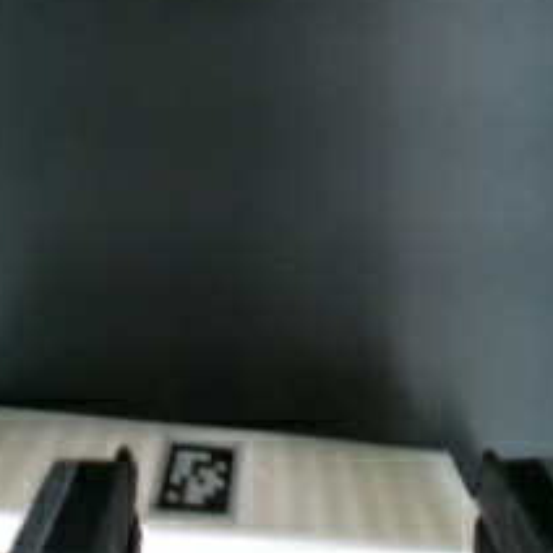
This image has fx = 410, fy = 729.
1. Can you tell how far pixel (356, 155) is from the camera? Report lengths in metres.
I'd say 0.126 metres.
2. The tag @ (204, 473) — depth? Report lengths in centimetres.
Around 12.3 centimetres.
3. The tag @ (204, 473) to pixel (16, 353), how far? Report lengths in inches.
Roughly 2.6 inches in a straight line.
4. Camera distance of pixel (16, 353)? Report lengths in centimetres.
Roughly 13.3 centimetres from the viewpoint.
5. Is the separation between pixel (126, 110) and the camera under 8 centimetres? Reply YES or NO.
NO
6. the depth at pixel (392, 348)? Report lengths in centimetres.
Depth: 13.5 centimetres.
